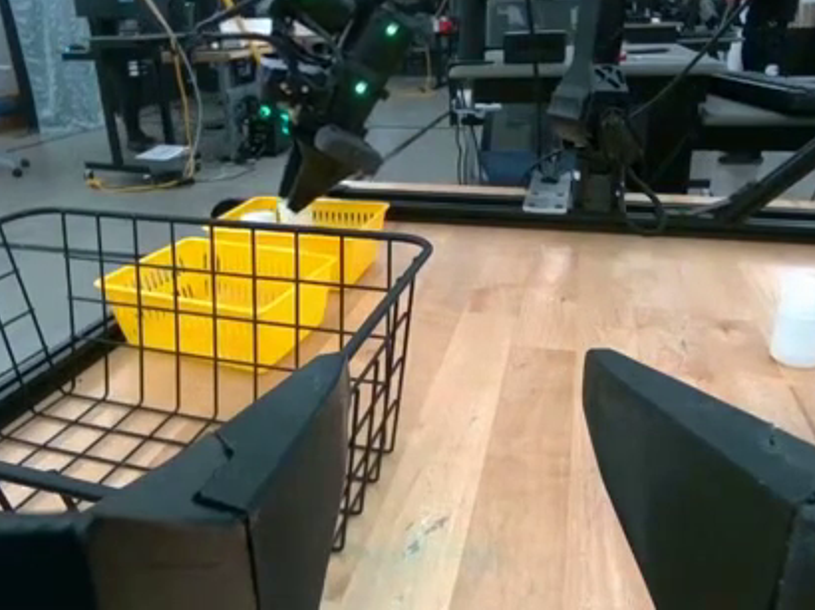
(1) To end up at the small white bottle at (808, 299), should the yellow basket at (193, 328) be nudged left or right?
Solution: right
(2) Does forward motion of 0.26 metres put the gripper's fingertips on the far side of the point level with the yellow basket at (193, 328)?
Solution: no
